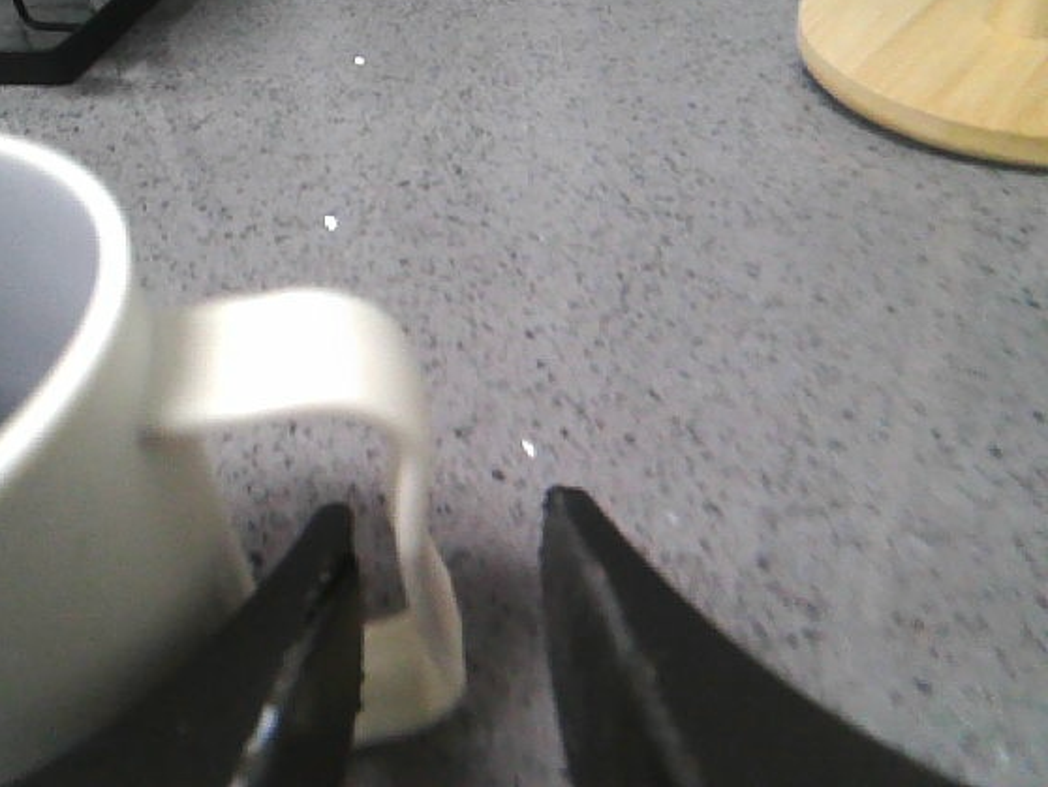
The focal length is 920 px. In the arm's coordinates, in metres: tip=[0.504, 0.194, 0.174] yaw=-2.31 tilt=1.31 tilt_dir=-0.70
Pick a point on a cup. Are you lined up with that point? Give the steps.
Cup: pixel (44, 553)
Spot straight below the gripper: (487, 660)
Gap right in the picture ≈ -0.018 m
Gap up in the picture ≈ -0.037 m (measured in the arm's xy plane; from this camera angle, the point appears above the landing spot)
Picture right, in the arm's axes = (cos(yaw), sin(yaw)) = (cos(-2.31), sin(-2.31)) = (-0.674, -0.739)
Picture up, in the arm's axes = (-sin(yaw), cos(yaw)) = (0.739, -0.674)
Move = gap right * picture right + gap up * picture up = -0.018 * (-0.674, -0.739) + (-0.037) * (0.739, -0.674) = (-0.015, 0.038) m
New position = tip + move = (0.504, 0.194) + (-0.015, 0.038) = (0.489, 0.232) m
Distance to move = sqrt((-0.015)^2 + 0.038^2) = 0.041 m
Lined up (within 0.02 m)? 0.041 >= 0.02, so no
